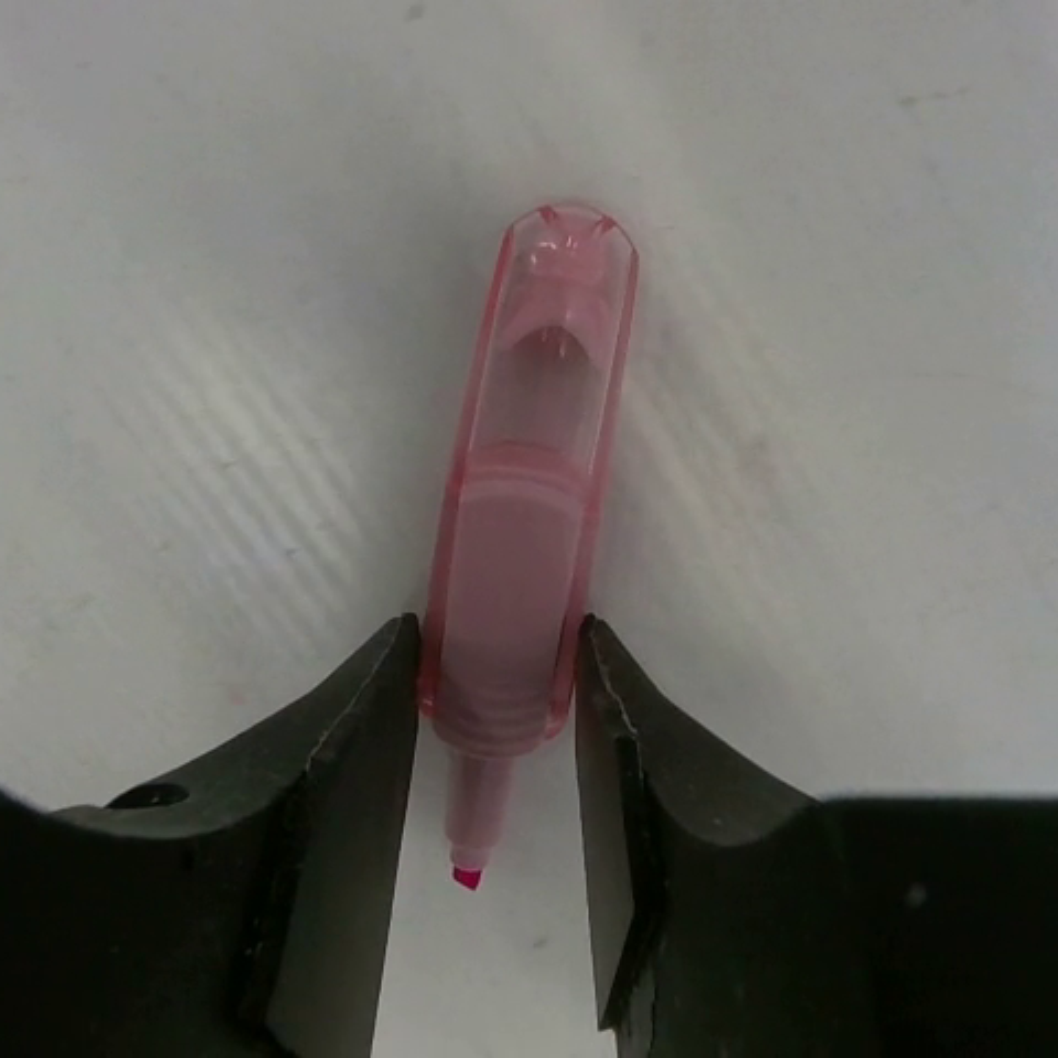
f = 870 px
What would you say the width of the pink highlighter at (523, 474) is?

approximately 27 millimeters

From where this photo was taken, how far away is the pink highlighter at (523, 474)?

approximately 135 millimeters

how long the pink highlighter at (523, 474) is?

approximately 124 millimeters

